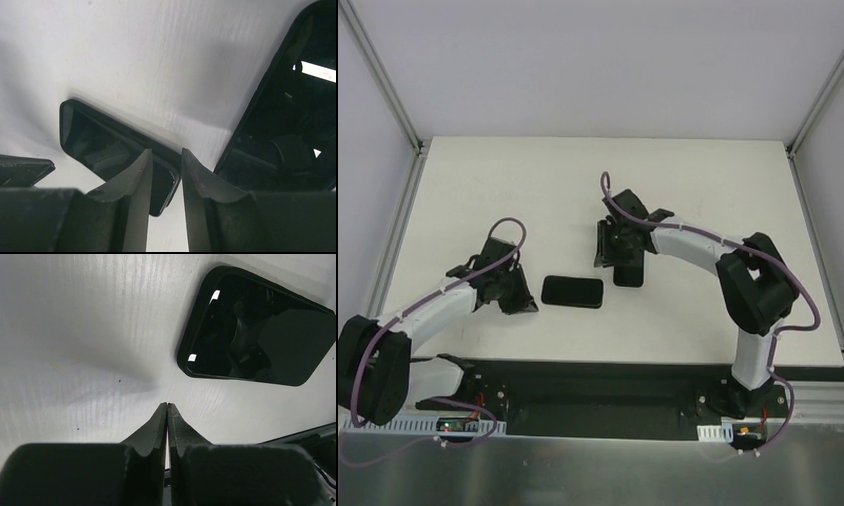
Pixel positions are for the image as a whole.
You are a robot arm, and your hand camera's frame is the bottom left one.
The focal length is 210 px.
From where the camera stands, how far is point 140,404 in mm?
163

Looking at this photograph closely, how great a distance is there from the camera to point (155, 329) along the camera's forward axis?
13.1cm

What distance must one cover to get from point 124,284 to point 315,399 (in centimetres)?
33.1

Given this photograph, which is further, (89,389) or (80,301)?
(89,389)

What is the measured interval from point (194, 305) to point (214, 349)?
3.3 centimetres

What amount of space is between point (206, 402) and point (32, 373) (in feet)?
0.47

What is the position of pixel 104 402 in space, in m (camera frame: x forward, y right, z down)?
(0.147, -0.046, 0.014)

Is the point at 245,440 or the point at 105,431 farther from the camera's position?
the point at 245,440

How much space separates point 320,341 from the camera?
0.19 meters

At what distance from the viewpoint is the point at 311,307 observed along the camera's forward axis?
0.16 m

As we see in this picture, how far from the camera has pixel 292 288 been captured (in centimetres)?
16.1

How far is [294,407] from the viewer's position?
29.7 cm

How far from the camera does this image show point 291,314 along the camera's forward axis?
161mm

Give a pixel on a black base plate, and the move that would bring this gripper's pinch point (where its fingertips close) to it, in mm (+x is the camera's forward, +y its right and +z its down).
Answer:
(262, 332), offset (8, 73, -56)

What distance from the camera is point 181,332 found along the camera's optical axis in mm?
141

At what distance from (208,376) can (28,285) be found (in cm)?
12.2

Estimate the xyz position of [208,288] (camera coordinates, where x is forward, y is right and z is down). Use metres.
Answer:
(0.121, 0.023, -0.056)

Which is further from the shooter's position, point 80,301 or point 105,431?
point 105,431
